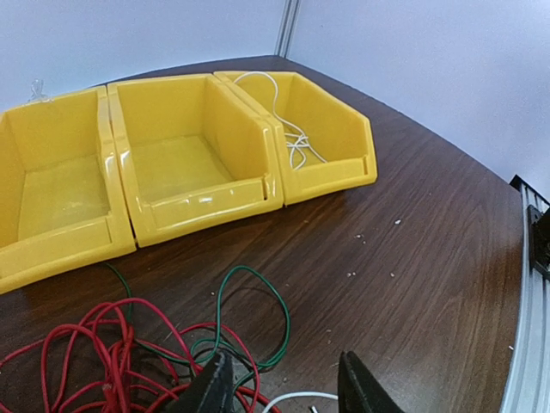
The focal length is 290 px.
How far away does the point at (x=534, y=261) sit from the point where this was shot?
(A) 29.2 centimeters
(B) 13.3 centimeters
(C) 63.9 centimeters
A
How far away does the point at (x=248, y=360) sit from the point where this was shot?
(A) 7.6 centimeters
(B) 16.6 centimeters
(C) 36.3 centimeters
B
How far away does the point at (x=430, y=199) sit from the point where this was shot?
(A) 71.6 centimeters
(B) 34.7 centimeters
B
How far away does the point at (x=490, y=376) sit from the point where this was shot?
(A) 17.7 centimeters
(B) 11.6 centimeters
A
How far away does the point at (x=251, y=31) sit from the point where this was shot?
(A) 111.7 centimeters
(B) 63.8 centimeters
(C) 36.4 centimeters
B
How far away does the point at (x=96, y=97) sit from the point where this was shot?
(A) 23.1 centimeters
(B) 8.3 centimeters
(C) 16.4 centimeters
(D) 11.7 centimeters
A
